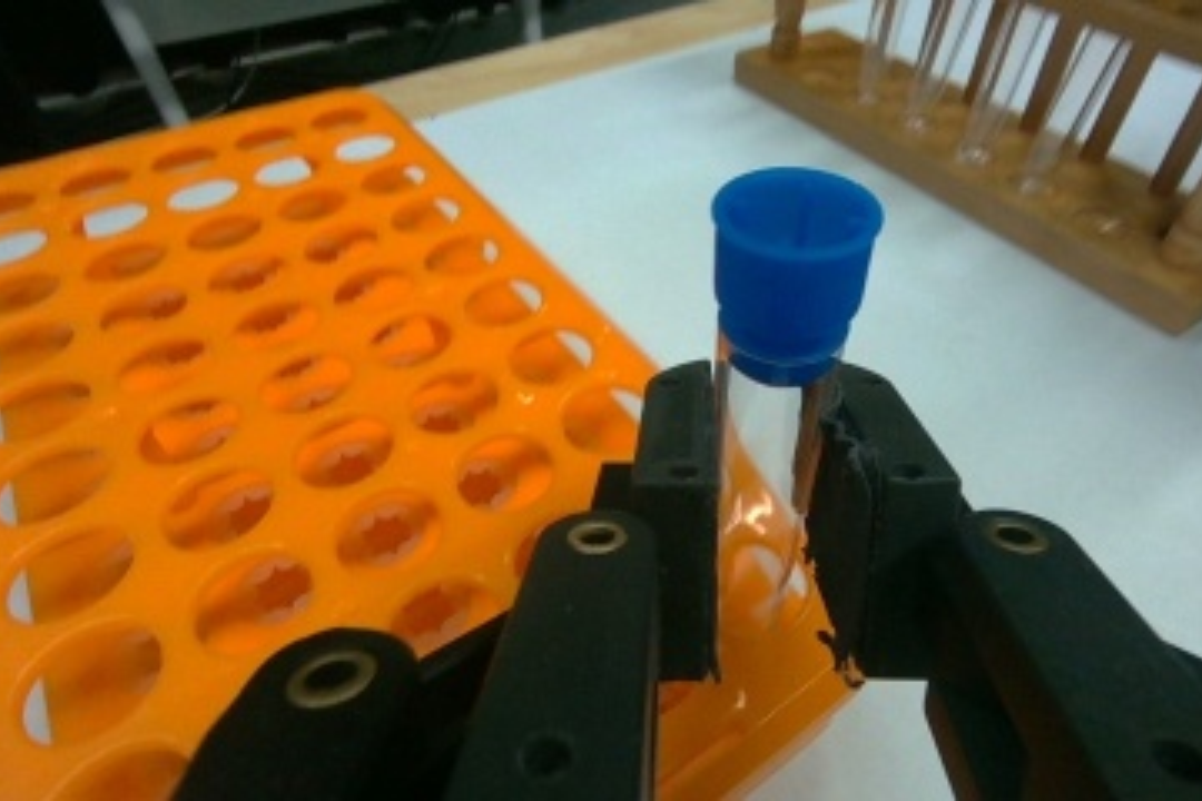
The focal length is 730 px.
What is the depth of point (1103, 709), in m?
0.051
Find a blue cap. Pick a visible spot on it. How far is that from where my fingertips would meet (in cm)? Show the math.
Where the fingertips would meet: at (759, 414), depth ≈ 11.2 cm
Blue cap: at (796, 215), depth ≈ 7.2 cm
Ahead = object depth − fingertip depth = 7.2 − 11.2 = -4.0 cm
Right of the fingertips ≈ 0.0 cm
Down from the fingertips ≈ -2.0 cm
Distance = √(ahead² + right² + down²) = √((-4.0)² + 0.0² + (-2.0)²) = 4.5 cm
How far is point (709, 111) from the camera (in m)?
0.346
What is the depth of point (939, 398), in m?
0.221
